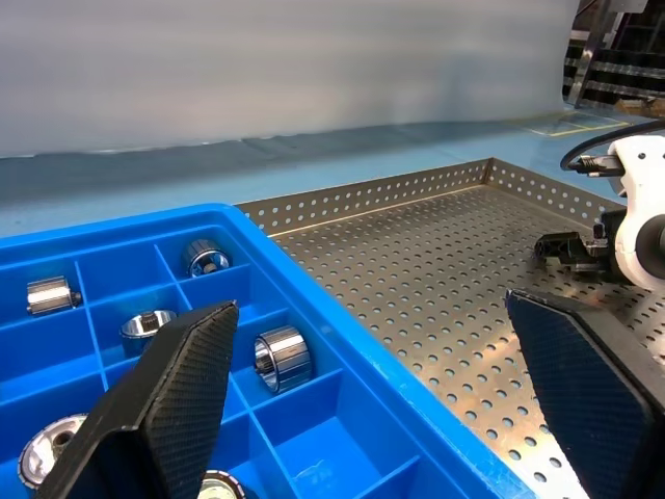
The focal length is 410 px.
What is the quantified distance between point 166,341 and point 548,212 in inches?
22.45

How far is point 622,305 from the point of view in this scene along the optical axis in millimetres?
366

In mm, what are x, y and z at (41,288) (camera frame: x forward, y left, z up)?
(264, 191, -24)

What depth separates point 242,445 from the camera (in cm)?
19.8

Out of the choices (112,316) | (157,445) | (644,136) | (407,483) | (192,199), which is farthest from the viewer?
(192,199)

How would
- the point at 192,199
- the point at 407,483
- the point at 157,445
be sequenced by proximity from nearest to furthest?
1. the point at 157,445
2. the point at 407,483
3. the point at 192,199

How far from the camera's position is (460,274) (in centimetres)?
39.0

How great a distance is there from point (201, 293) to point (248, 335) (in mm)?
61

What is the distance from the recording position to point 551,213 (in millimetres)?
543

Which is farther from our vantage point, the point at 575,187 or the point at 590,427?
the point at 575,187

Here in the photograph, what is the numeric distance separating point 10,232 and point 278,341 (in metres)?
0.317

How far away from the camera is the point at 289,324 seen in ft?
0.874

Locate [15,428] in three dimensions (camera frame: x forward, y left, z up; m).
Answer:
(0.191, 0.150, -0.083)

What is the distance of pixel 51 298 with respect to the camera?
0.262 metres

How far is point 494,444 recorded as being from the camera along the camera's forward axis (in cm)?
23.6

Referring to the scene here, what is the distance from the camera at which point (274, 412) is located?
0.205m

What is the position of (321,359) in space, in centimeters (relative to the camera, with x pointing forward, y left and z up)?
(24.1, 0.7, -6.3)

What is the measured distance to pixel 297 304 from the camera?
25.8 cm

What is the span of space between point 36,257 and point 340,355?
0.713ft

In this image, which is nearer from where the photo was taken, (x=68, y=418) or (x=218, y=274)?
(x=68, y=418)

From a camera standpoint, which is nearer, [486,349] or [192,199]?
[486,349]

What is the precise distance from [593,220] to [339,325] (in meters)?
0.434

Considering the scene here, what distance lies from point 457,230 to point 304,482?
346 mm
